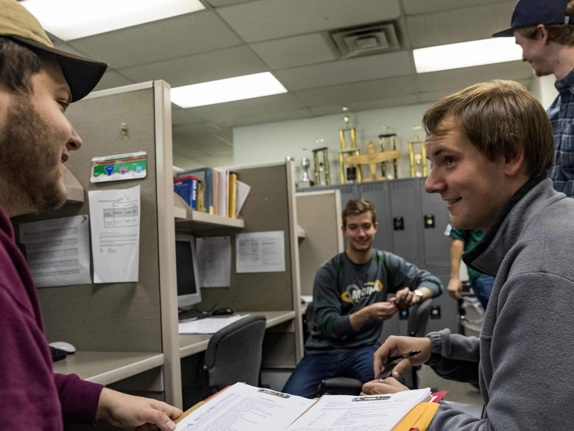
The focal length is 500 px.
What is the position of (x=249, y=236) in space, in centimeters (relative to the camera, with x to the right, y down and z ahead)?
(-19, 10, 244)

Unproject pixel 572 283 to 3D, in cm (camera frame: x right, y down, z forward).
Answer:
(38, 9, 64)

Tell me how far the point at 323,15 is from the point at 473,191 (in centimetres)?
297

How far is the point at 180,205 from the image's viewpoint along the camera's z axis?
2.03 m

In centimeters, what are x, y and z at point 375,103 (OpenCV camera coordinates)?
(102, -128, 572)

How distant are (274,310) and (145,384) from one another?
3.46 feet

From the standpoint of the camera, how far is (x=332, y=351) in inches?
89.3

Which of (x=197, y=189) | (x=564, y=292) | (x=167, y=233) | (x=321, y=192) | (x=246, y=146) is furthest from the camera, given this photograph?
(x=246, y=146)

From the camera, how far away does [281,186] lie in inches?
95.9

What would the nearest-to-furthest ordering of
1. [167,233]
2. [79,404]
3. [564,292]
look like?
[564,292], [79,404], [167,233]

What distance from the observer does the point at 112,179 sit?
4.76ft

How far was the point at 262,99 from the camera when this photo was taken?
533 centimetres

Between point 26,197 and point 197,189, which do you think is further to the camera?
point 197,189

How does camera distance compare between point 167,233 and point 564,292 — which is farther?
point 167,233

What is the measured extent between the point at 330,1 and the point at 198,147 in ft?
13.7

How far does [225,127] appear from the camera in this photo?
6344mm

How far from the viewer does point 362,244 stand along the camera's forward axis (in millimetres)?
2446

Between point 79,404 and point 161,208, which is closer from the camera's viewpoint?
point 79,404

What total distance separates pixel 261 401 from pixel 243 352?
0.79m

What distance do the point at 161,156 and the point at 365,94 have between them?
4.27m

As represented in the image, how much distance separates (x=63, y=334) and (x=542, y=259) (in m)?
1.34

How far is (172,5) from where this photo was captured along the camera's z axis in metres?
3.31

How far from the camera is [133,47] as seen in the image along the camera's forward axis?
3880 mm
